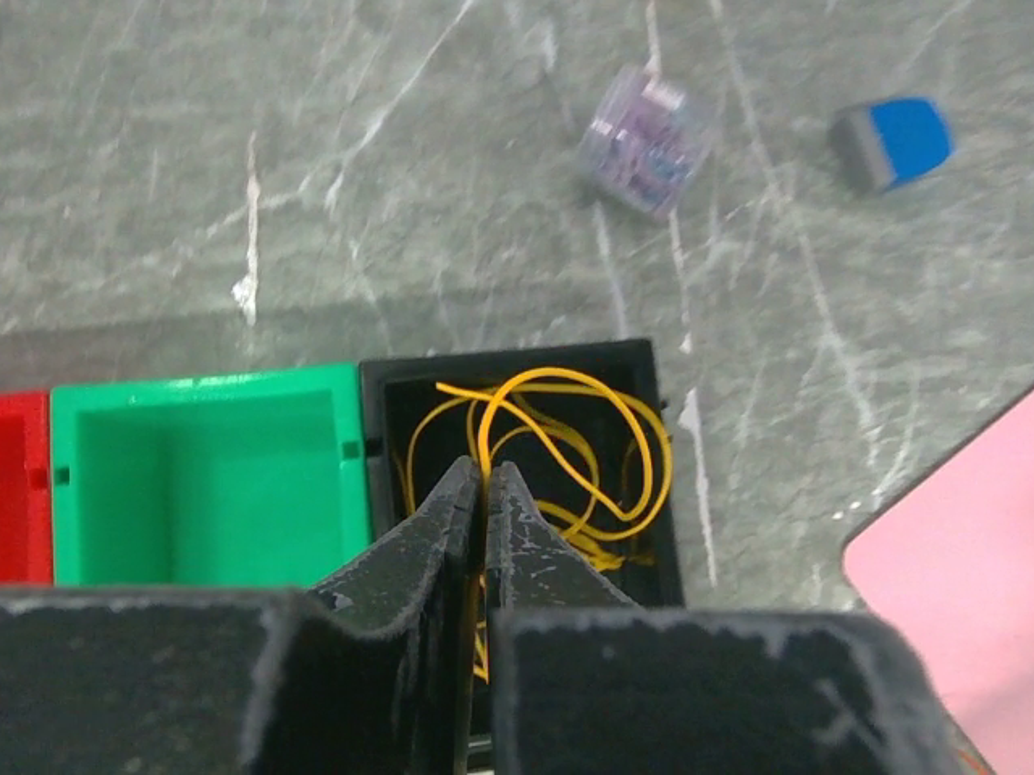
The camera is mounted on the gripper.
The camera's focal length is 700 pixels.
Query: Of two statements, 'the green bin seen at 207,464 is left of the centre' and 'the green bin seen at 207,464 is right of the centre', which is true, the second or the first?
Result: the first
Query: Is there more horizontal room between the pink clipboard seen at 1029,564 and the right edge of the photo than between it and the left edge?
Result: no
